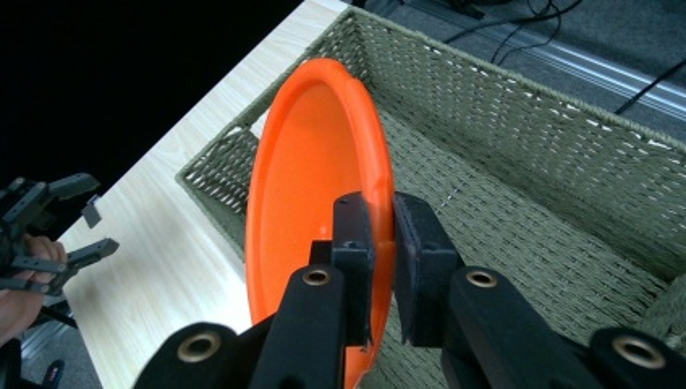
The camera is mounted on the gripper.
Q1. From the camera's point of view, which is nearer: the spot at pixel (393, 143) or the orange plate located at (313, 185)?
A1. the orange plate located at (313, 185)

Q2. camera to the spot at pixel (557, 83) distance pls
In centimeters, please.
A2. about 120.8cm

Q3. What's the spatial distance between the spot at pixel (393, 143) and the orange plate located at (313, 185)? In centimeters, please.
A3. about 23.7cm

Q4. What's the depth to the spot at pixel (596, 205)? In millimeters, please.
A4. about 327mm

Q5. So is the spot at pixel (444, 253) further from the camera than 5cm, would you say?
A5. yes

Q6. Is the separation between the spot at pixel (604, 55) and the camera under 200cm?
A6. yes

